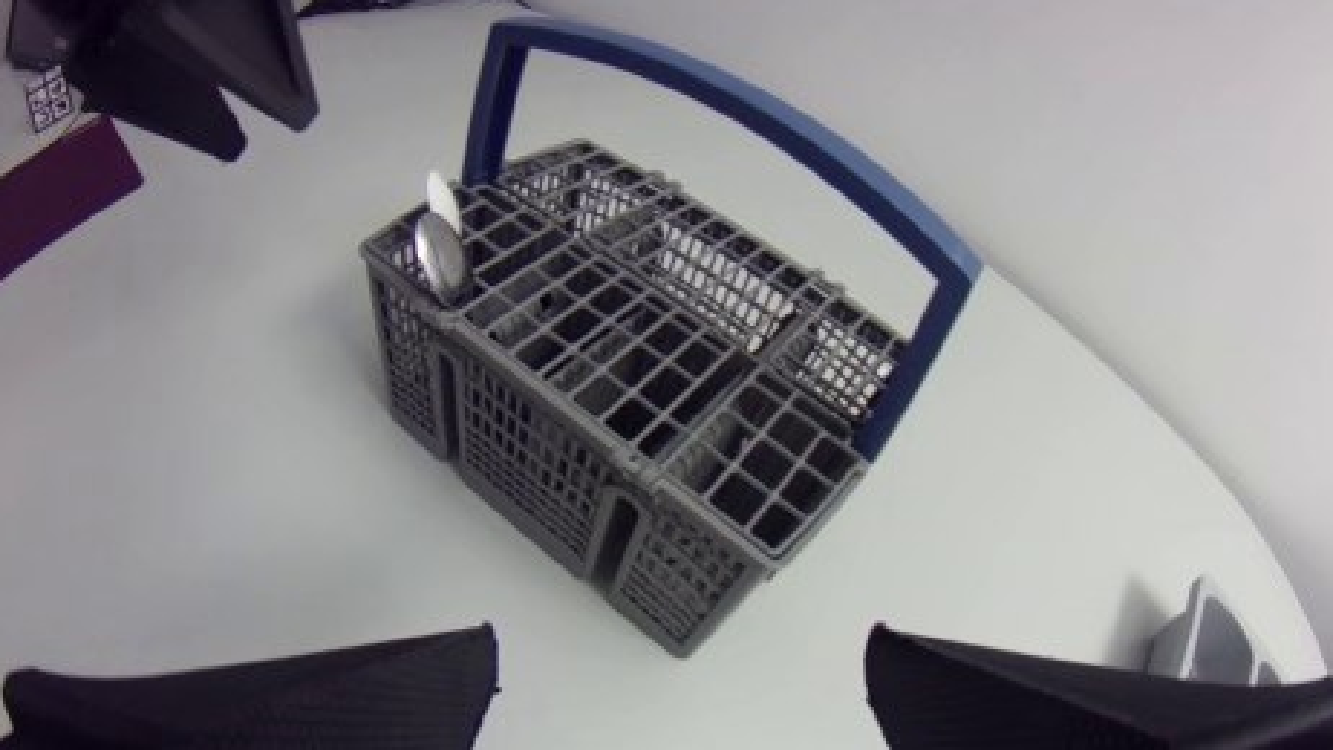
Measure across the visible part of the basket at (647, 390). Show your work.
True size ≈ 18.2 cm
Opposite edges: (471, 487), (717, 211)
Apparent size = √((717 − 471)² + (487 − 211)²) = 370 px
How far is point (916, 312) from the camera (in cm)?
51.6
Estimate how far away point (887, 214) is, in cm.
18.0
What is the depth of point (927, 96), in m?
0.548
